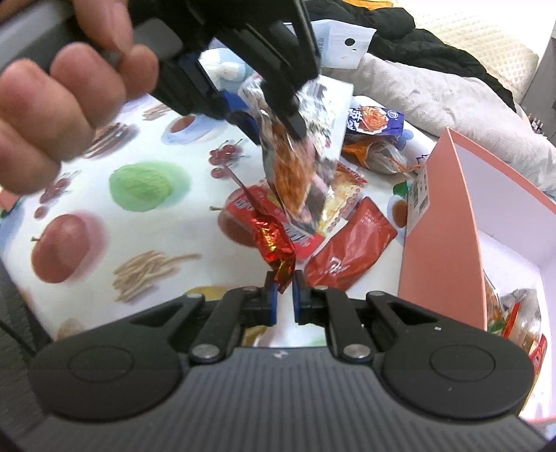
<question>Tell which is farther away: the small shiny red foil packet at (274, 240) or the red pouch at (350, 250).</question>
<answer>That's the red pouch.</answer>
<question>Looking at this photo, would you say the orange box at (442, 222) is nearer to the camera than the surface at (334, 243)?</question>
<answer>yes</answer>
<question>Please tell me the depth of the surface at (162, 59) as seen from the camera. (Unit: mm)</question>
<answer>Estimated at 124 mm.</answer>
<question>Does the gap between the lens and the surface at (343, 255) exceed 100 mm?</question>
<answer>yes</answer>
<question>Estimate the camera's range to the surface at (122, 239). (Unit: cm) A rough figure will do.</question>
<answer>Looks like 22 cm.</answer>
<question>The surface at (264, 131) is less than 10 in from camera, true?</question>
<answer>yes</answer>
